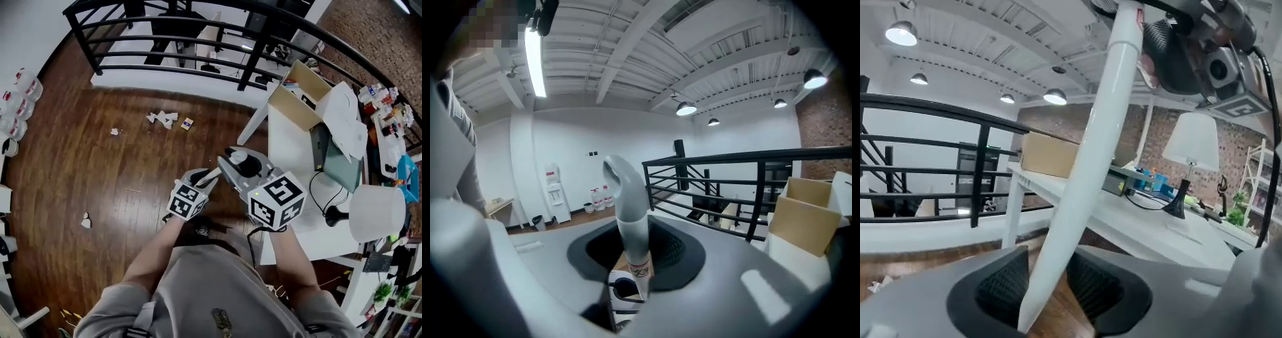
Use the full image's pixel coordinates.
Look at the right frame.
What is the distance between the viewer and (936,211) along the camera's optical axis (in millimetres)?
3395

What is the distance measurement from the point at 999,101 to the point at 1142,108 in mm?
5406

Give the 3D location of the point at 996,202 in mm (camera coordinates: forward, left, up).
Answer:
(6283, 3744, -1687)

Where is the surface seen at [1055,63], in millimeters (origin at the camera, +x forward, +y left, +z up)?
(2783, 259, 2406)

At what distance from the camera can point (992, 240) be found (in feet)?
3.225

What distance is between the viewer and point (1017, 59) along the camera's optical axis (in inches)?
122.50

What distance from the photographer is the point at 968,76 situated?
3.970 metres

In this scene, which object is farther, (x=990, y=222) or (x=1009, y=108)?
(x=1009, y=108)

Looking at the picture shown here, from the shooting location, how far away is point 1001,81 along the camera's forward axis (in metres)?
4.625

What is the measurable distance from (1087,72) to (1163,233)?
13.358ft

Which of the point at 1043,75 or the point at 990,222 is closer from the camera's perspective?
the point at 990,222

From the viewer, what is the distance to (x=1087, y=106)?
13.151 feet

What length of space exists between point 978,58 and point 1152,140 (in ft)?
16.288

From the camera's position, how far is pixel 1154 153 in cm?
289.5

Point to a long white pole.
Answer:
[1092, 151]

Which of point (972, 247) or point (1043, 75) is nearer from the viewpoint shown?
point (972, 247)

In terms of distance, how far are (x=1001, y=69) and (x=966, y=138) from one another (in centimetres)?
305.6

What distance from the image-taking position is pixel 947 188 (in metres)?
4.330
